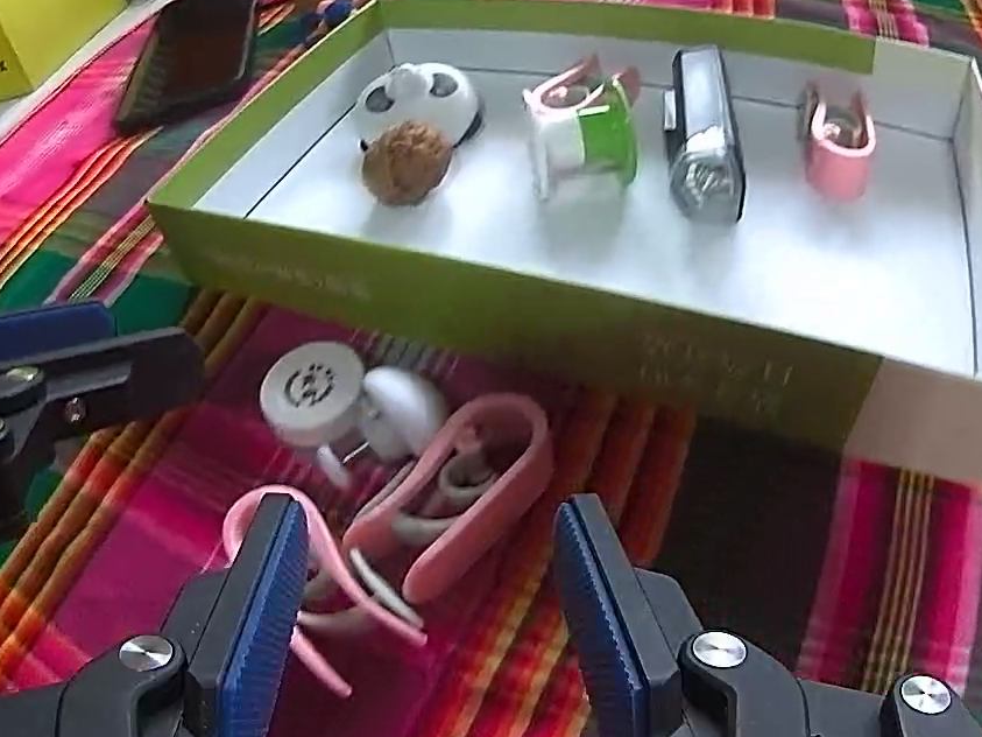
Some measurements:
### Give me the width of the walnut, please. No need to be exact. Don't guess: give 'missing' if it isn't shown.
0.03 metres

